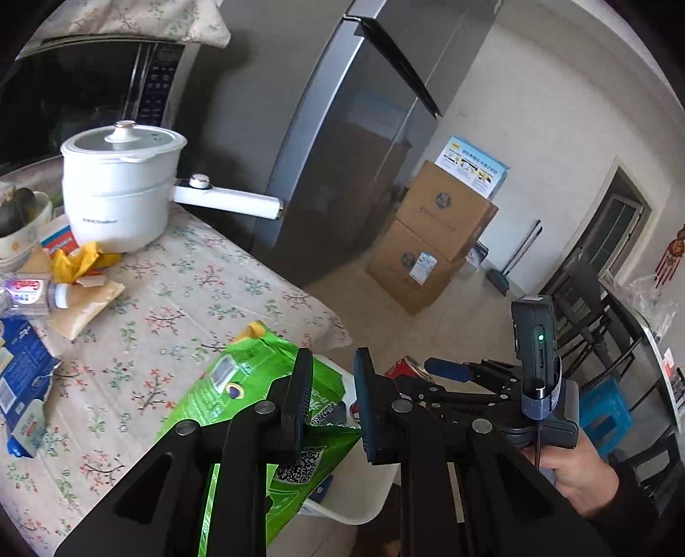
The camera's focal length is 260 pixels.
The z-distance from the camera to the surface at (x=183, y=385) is 245 mm.
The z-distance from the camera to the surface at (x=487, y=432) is 60 mm.
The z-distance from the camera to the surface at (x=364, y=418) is 79 mm.
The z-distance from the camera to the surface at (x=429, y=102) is 747 mm.
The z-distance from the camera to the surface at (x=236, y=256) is 456 mm.
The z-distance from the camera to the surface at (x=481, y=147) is 2014 mm.
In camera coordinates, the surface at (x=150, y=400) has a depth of 211 mm.
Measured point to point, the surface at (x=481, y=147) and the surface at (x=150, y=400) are 2869 mm apart.
